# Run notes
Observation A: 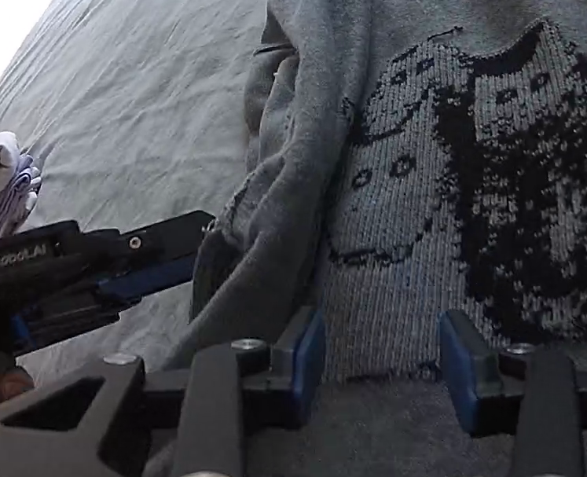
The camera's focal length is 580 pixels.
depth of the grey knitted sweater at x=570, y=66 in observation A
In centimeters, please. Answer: 20.5
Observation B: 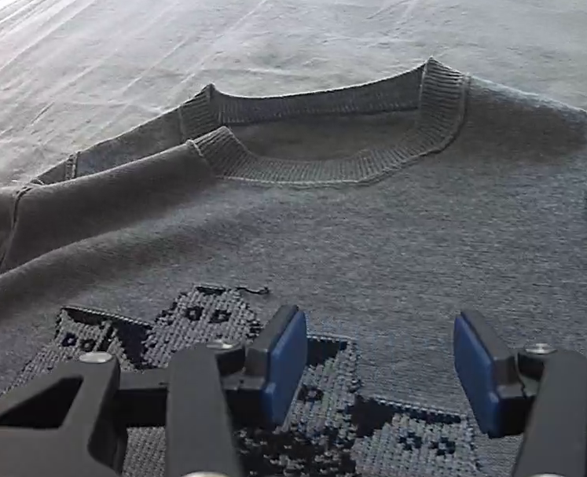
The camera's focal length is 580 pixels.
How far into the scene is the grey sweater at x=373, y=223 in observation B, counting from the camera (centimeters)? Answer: 30.1
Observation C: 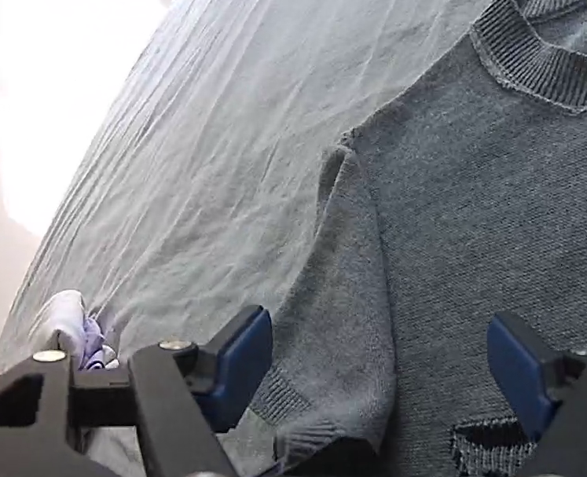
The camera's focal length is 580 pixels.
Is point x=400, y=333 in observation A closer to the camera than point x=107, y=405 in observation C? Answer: no
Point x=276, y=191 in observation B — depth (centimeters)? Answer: 33.6
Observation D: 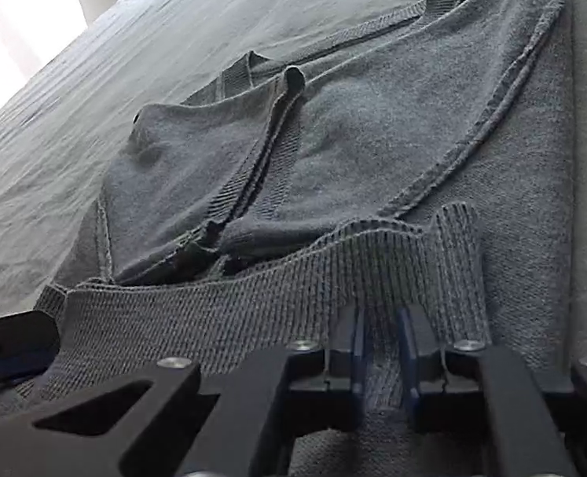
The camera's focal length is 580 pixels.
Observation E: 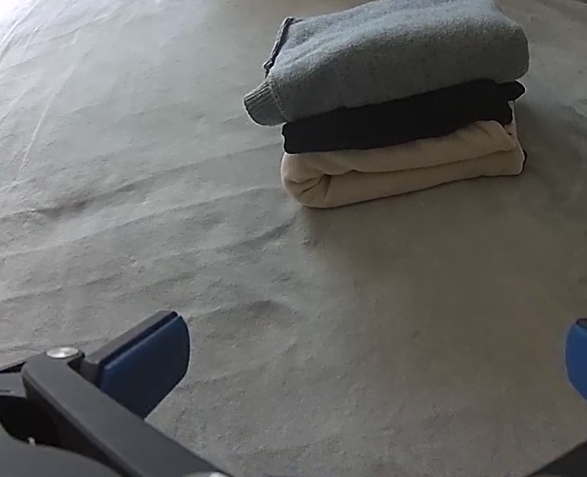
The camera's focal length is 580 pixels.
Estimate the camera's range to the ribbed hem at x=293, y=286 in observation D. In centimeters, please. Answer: 17.6
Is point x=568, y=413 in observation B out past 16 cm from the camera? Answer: no
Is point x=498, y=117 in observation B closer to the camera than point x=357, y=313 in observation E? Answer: yes
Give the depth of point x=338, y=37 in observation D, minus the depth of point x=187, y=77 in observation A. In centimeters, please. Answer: -6.7
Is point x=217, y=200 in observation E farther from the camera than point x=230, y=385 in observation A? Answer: yes
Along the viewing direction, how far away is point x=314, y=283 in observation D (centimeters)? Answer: 17.0
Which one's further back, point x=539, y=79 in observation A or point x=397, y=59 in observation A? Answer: point x=397, y=59 in observation A
